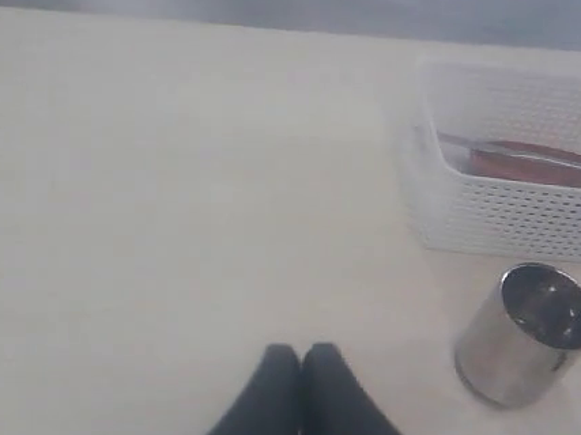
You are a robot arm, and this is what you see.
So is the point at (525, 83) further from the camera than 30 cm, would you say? Yes.
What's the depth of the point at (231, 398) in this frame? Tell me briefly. Approximately 42.0 cm.
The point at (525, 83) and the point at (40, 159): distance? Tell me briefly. About 41.7 cm.
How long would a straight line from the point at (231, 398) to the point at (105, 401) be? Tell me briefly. Approximately 7.6 cm.
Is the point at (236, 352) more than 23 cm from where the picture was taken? Yes.
